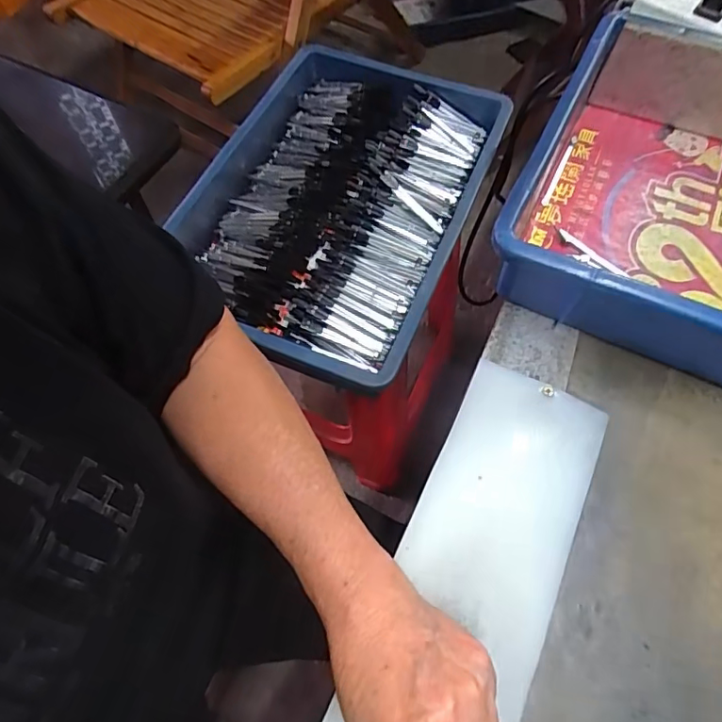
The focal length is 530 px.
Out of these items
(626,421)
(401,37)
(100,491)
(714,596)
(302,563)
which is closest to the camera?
(100,491)

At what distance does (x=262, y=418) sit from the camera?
12.31 inches

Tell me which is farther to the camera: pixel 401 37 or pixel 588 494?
pixel 401 37

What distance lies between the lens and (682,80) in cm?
43.4

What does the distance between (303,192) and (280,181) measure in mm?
39

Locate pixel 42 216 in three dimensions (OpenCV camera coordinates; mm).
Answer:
(-125, -57, 209)

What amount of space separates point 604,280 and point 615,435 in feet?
0.346

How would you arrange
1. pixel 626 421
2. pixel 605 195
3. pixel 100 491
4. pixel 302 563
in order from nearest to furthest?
pixel 100 491 < pixel 302 563 < pixel 626 421 < pixel 605 195

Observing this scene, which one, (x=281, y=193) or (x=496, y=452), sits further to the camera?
(x=281, y=193)

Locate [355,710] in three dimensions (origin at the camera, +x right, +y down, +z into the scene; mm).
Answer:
(-2, 161, 245)

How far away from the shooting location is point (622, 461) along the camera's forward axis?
34.9cm

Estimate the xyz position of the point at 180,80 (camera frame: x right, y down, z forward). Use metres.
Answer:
(-0.387, -0.601, 1.140)

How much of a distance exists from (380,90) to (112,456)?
55.9cm

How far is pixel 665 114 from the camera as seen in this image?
457 millimetres

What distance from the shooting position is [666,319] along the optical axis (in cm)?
32.8

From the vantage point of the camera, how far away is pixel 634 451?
35.2cm

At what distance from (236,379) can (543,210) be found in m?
0.286

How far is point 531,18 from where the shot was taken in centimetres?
125.6

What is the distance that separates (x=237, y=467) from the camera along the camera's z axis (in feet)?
1.001

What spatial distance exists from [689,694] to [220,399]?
308 millimetres

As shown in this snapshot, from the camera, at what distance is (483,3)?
1251mm

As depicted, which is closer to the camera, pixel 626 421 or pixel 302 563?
pixel 302 563

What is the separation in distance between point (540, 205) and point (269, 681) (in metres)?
0.797
